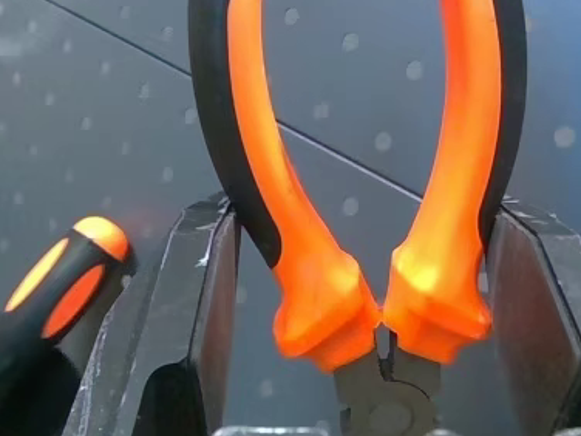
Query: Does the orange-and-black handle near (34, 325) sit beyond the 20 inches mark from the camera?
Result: no
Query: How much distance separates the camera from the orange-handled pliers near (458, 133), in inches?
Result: 4.6 inches
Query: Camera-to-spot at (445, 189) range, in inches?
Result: 4.8 inches
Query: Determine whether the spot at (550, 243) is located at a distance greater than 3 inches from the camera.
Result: yes
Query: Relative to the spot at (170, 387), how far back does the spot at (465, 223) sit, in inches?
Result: 1.3 inches
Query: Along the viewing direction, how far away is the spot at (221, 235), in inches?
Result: 4.5 inches
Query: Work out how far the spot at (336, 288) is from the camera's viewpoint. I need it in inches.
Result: 4.9 inches
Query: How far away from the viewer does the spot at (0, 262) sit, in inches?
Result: 11.6 inches
